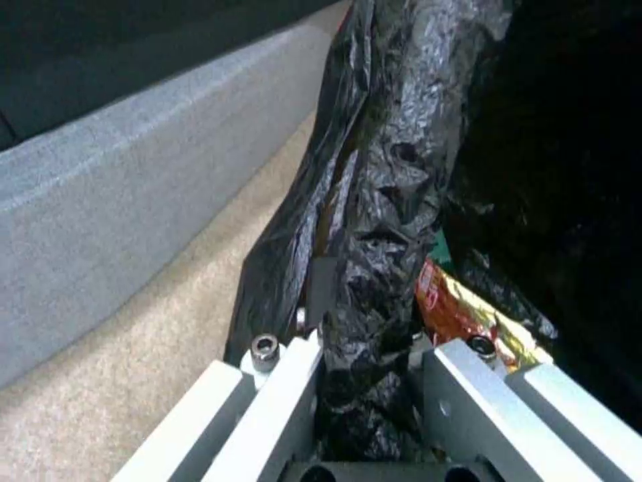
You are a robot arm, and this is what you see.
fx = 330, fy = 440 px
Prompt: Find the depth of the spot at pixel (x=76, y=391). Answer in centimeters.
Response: ~37.3 centimeters

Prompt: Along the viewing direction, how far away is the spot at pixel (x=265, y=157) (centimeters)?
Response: ~57.5 centimeters

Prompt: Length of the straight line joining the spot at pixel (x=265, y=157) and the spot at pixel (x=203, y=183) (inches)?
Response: ~5.8 inches

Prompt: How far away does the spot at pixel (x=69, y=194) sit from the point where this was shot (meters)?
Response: ~0.305 meters

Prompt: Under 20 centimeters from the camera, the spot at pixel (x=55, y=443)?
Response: No

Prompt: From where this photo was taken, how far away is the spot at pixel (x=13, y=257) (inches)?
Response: ~11.6 inches

